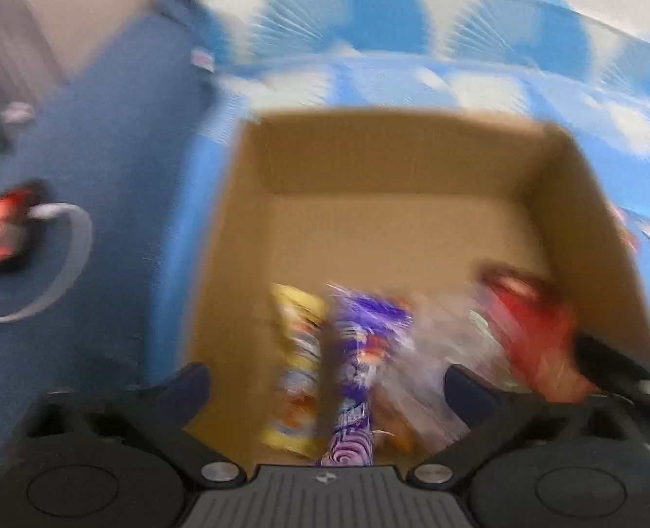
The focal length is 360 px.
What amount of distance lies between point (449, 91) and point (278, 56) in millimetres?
259

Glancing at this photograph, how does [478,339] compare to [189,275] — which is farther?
[189,275]

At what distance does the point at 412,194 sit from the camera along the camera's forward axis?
0.345 metres

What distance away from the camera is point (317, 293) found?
300mm

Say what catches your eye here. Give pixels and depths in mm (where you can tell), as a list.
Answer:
- open cardboard box (402,158): 307 mm
- yellow packet (297,367): 245 mm
- purple packet (361,382): 232 mm
- clear wrapped snack (436,343)
- red packet (533,338): 251 mm

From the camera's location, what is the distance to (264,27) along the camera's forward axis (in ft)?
1.442

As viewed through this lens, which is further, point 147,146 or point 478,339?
point 147,146

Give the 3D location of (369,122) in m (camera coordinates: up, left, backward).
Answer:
(0.115, -0.035, -0.277)

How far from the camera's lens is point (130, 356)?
0.271m

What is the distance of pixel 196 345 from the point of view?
0.182 metres

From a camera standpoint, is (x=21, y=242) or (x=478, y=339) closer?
(x=21, y=242)

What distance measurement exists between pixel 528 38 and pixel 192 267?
0.591 m

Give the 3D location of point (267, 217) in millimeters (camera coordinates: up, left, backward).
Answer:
(43, 53, -329)

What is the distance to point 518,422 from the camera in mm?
74

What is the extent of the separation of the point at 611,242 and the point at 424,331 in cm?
16.4

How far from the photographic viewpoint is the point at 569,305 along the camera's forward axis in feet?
0.858

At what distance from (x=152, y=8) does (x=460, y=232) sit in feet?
1.871

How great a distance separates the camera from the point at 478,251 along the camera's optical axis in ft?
1.023
